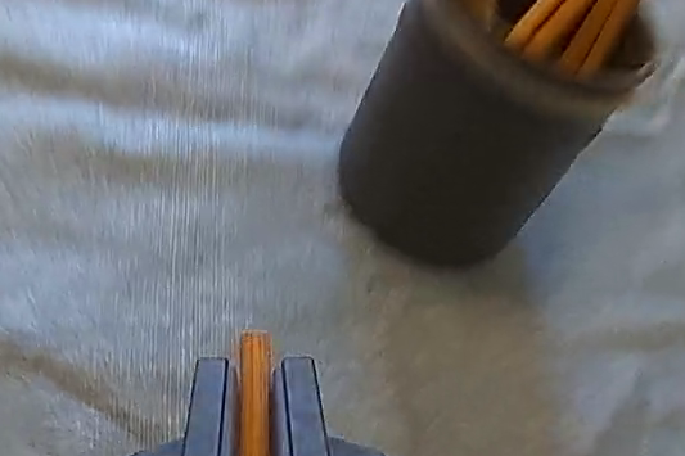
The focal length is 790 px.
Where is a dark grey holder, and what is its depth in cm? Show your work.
Pixel: (458, 141)
Edge pixels: (396, 27), (568, 169)
Size in the image = sqrt((568 - 396)**2 + (169 - 27)**2) = 223 px
Actual size ~ 7.1 cm
Distance = focal length * actual size / size in the image = 790 * 7.1 / 223 = 25.2 cm
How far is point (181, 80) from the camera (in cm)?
30.9
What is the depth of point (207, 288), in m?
0.252
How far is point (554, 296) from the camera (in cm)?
28.2
